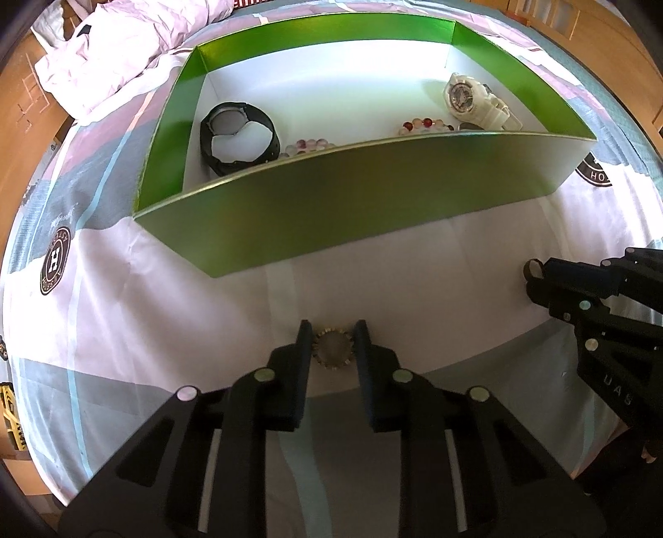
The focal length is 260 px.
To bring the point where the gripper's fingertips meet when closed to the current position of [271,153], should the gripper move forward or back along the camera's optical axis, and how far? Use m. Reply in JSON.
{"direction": "forward", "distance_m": 0.022}

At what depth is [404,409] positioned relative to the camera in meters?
0.07

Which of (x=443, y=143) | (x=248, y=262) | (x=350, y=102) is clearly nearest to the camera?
(x=443, y=143)

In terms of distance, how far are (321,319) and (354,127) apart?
14.5 centimetres

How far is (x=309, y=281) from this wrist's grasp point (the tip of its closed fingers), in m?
0.03

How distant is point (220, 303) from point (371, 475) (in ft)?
0.41

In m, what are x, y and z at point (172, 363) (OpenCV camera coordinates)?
(-0.093, 0.059, 0.120)

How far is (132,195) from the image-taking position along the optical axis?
6.68 inches

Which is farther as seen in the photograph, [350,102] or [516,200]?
[350,102]

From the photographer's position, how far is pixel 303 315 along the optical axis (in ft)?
0.43

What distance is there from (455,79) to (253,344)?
248 mm

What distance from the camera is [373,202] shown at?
0.11 m

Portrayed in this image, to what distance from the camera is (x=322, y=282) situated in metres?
0.14

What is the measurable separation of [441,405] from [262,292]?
105 millimetres

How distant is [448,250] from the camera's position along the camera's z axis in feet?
0.46

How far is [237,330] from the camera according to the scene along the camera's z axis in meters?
0.13

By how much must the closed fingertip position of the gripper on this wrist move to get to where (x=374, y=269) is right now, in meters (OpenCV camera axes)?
(0.023, -0.031, 0.007)

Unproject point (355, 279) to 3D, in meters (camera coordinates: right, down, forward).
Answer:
(0.013, 0.009, 0.136)

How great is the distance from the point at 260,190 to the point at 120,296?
144 mm

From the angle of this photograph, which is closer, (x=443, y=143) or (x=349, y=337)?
(x=443, y=143)

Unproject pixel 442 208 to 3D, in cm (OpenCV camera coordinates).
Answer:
(6.2, -3.1, 13.2)

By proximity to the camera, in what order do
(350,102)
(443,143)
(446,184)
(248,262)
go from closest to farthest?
(443,143), (446,184), (248,262), (350,102)

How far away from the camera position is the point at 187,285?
0.451ft

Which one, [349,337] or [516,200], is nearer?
[349,337]

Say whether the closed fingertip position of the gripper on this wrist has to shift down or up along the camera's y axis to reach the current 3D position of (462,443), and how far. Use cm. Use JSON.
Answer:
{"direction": "down", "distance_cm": 2.0}

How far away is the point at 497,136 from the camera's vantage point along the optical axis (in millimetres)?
81

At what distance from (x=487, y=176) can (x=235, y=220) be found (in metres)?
0.12
